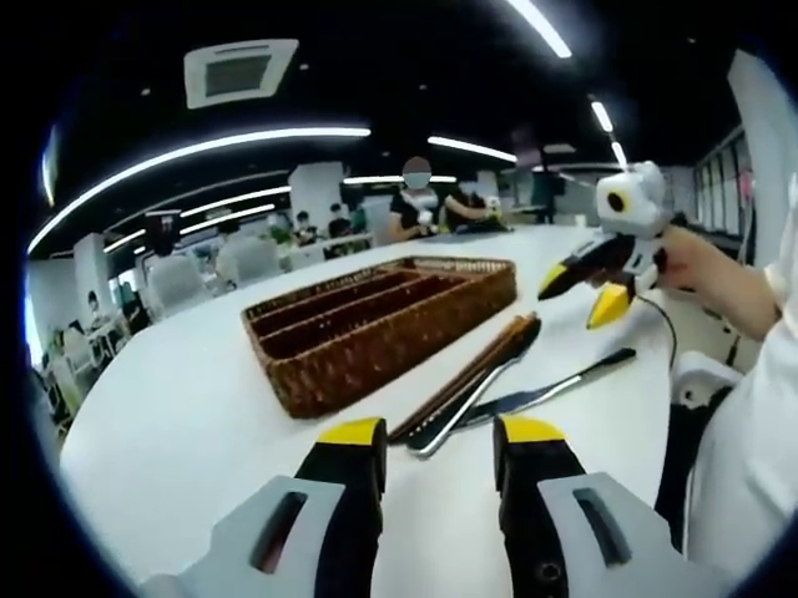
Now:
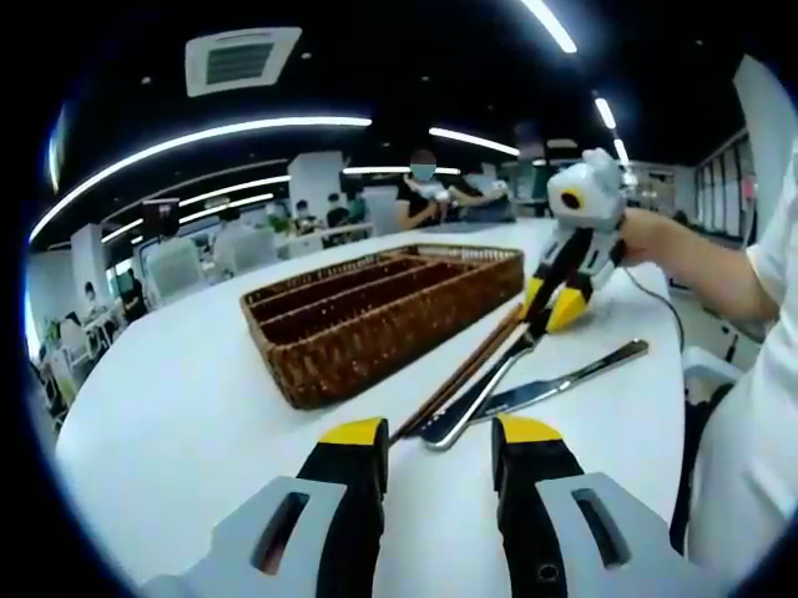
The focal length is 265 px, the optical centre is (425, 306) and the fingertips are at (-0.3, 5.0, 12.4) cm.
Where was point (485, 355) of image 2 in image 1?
[473, 365]
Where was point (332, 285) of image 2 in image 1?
[329, 300]
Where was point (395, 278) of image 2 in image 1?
[389, 292]
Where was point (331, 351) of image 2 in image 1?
[324, 365]
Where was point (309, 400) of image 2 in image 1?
[305, 410]
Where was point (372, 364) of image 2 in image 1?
[364, 376]
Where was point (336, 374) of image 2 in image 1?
[330, 386]
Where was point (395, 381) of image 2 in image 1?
[387, 392]
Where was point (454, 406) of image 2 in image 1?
[441, 415]
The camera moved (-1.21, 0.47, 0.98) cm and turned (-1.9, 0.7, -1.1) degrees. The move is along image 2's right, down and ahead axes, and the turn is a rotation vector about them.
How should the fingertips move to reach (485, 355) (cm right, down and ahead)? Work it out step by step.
Same point in image 1: (473, 365)
Lens distortion: small
With the camera's turn undone = (473, 365) rotated by (1.9, -0.7, 1.1) degrees = (468, 357)
Shift in x = 468 - 485 = -17 px
Pixels from centre = 468 - 425 = 43 px
Depth = (focal length * move right - pixels from centre * move ahead) / shift = (265 * (-1.21) - 43 * 0.98) / (-17) = (-320.65 - 42.14) / (-17) = -362.79 / (-17) = 21.3 cm
Right of the camera = (x - centre x) * depth / focal length = (485 - 425) * 21.3 / 265 = 4.8 cm
Down from the camera = (y - centre y) * depth / focal length = (355 - 306) * 21.3 / 265 = 3.9 cm
From the fingertips = (right, down, depth) - fingertips = (4.8, 3.9, 21.3) - (-0.3, 5.0, 12.4) = (5.1, -1.1, 8.9) cm
Between the fingers? no
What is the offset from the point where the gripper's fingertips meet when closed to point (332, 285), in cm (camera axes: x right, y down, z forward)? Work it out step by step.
Same point in image 1: (329, 300)
Lens distortion: small
With the camera's turn undone = (329, 300) rotated by (1.9, -0.7, 1.1) degrees = (325, 289)
Shift in x = 325 - 332 = -7 px, too small to triangulate
Depth by eye ≈ 33.5 cm
Right of the camera ≈ -12.4 cm
Down from the camera ≈ -2.8 cm
From the fingertips = (right, down, depth) - fingertips = (-12.4, -2.8, 33.5) - (-0.3, 5.0, 12.4) = (-12.1, -7.8, 21.1) cm
Between the fingers? no
